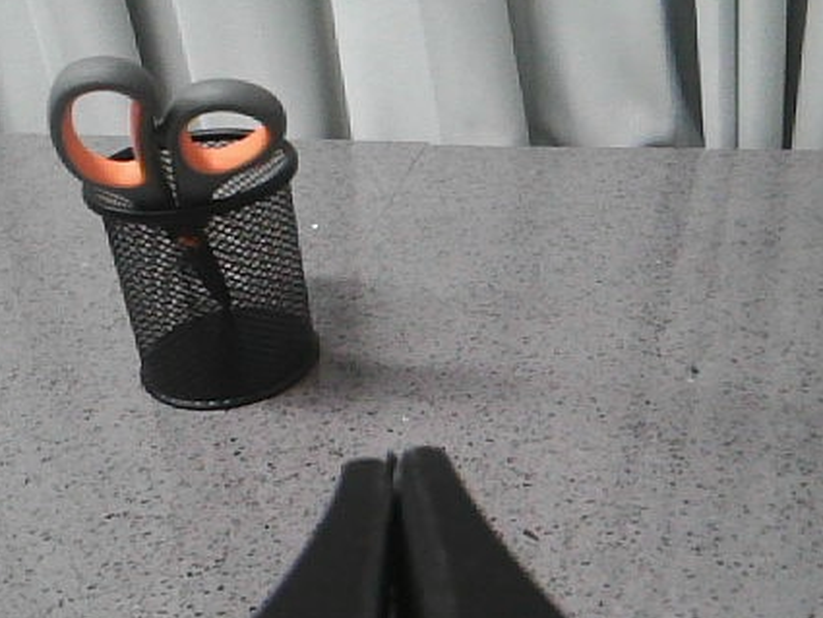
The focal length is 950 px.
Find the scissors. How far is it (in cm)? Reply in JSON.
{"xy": [136, 185], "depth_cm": 34.6}
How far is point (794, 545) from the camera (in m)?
0.315
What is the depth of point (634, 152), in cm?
61.7
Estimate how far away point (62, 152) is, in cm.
32.6
